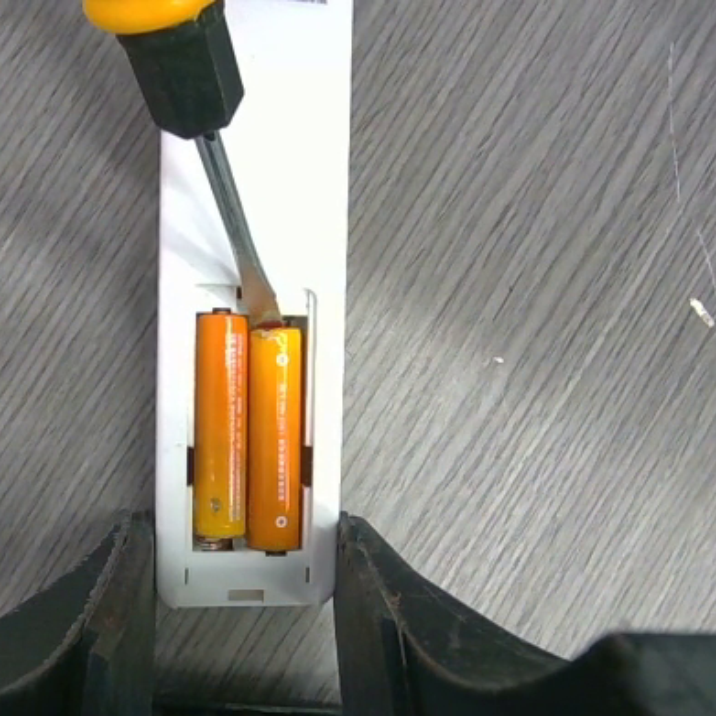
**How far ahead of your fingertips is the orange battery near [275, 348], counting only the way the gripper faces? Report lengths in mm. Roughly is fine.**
~19 mm

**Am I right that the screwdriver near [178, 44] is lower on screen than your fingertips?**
no

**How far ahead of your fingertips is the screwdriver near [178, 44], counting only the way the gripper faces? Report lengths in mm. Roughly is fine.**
~11 mm

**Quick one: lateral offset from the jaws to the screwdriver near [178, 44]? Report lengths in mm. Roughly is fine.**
left 7 mm

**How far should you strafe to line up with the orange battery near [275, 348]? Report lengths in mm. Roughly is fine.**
right 6 mm

